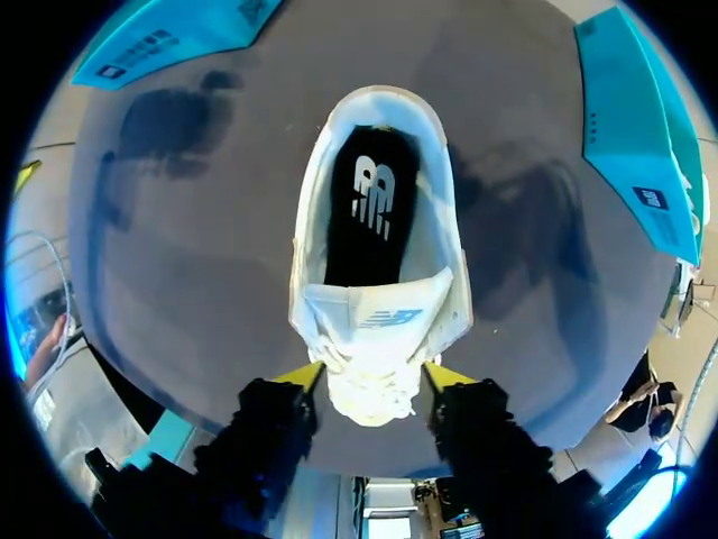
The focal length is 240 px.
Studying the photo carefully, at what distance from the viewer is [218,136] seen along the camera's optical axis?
170mm

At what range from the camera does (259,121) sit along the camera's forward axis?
0.170m

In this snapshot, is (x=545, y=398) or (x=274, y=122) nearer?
(x=274, y=122)

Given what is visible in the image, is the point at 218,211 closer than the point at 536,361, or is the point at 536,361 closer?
the point at 218,211

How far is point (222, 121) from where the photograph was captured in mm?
165

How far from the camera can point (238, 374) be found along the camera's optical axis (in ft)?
0.853

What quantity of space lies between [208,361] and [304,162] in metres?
0.286

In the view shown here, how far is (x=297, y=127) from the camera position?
17.5cm

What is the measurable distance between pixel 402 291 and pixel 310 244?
5.7 centimetres

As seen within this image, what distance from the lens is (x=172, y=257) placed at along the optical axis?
208mm

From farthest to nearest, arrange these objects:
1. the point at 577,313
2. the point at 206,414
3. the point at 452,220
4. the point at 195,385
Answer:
the point at 206,414 → the point at 195,385 → the point at 577,313 → the point at 452,220

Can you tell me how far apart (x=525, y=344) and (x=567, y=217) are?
16.9cm

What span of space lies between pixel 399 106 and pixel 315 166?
0.183 feet

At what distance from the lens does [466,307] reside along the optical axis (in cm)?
10.9

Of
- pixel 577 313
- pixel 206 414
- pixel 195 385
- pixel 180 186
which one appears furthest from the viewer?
pixel 206 414

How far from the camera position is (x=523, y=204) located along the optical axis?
0.658 feet

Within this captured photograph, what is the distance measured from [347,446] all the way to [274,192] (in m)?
0.374

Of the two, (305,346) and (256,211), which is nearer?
(256,211)

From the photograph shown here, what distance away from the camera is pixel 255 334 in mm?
239

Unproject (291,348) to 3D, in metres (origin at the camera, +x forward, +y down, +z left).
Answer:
(0.245, 0.081, 0.094)

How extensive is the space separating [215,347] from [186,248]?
0.131 metres

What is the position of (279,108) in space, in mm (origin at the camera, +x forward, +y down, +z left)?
(167, -157, 89)

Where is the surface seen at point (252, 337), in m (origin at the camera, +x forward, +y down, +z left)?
(0.240, 0.070, 0.140)
